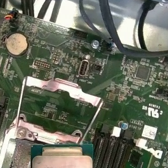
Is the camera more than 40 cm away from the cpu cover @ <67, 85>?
no

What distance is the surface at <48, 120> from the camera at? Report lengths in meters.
about 0.200 m

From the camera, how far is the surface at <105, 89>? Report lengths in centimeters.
about 21.0 cm

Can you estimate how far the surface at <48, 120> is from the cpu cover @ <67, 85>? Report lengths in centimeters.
about 3.8 cm

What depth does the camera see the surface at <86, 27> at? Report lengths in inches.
about 8.8 in

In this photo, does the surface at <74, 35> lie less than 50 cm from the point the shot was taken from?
yes

